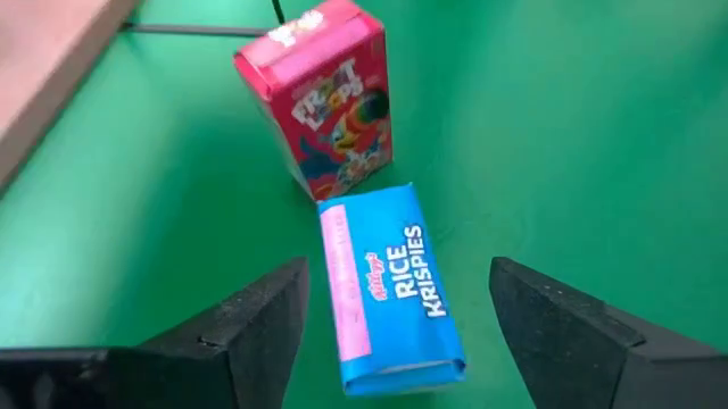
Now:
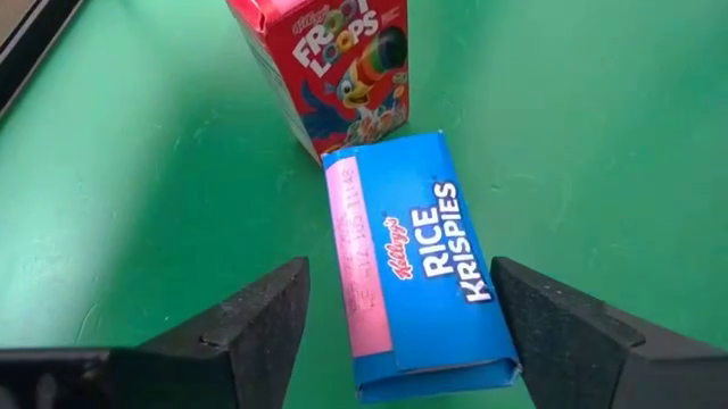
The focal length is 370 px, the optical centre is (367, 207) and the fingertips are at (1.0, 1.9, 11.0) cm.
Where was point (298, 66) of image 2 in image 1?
[297, 123]
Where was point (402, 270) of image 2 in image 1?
[378, 293]
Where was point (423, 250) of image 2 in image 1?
[395, 278]
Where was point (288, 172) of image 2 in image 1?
[286, 205]
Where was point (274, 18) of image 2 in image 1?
[278, 88]
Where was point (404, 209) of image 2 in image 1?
[381, 246]
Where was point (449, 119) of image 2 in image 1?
[426, 160]
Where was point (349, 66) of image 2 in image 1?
[339, 120]
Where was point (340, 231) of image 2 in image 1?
[331, 263]
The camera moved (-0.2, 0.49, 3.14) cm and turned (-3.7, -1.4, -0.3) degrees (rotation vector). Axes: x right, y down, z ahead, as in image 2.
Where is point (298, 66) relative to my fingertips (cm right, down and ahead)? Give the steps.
Same point in image 1: (297, 123)
Lens distortion: small
Without the rotation = (297, 123) rotated by (3.7, 1.4, 0.3) degrees = (306, 98)
Shift in y = 98 − 66 = 32 px
Pixels from centre = 98 − 207 = -109 px
Depth = (focal length × move down − pixels from centre × move ahead) / shift = (370 × 0.49 − (-109) × 3.14) / 32 = (181.3 − (-342.26)) / 32 = 523.56 / 32 = 16.4 cm
Right of the camera = (x − centre x) × depth / focal length = (298 − 367) × 16.4 / 370 = -3.1 cm
Down from the camera = (y − centre y) × depth / focal length = (66 − 207) × 16.4 / 370 = -6.2 cm
Offset = (right, down, depth) − fingertips = (-3.1, -6.2, 16.4) − (1.0, 1.9, 11.0) = (-4.1, -8.1, 5.4) cm
Between the fingers? no
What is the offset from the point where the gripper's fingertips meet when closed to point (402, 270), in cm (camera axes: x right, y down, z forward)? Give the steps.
Same point in image 1: (378, 293)
Lens distortion: small, but the point shifts too little to triangulate reliably
Depth by eye ≈ 9.3 cm
Right of the camera = (x − centre x) × depth / focal length = (402 − 367) × 9.3 / 370 = 0.9 cm
Down from the camera = (y − centre y) × depth / focal length = (270 − 207) × 9.3 / 370 = 1.6 cm
Offset = (right, down, depth) − fingertips = (0.9, 1.6, 9.3) − (1.0, 1.9, 11.0) = (-0.1, -0.3, -1.7) cm
Between the fingers? yes
